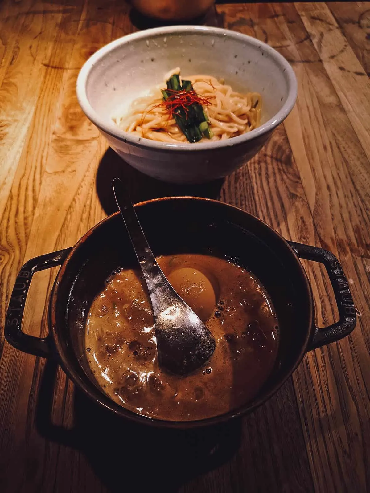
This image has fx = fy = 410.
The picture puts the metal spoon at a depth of 10.6 in.
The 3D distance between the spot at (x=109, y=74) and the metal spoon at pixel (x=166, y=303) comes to 8.4 in.
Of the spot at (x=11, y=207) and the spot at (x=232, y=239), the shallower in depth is the spot at (x=232, y=239).
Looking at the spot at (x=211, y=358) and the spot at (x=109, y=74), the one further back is the spot at (x=109, y=74).
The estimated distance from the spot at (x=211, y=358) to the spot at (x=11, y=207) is 8.7 in.
